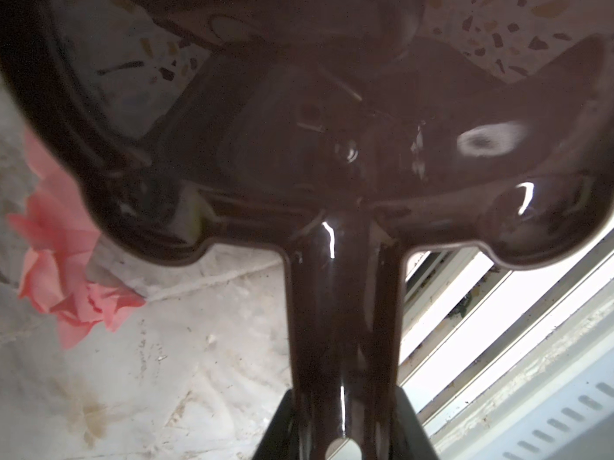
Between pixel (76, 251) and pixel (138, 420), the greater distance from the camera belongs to pixel (138, 420).
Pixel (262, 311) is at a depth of 5.6 in.
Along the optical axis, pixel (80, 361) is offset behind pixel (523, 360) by 1.4 in.
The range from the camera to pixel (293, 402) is 3.0 in.
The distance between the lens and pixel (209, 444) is 7.3 in.
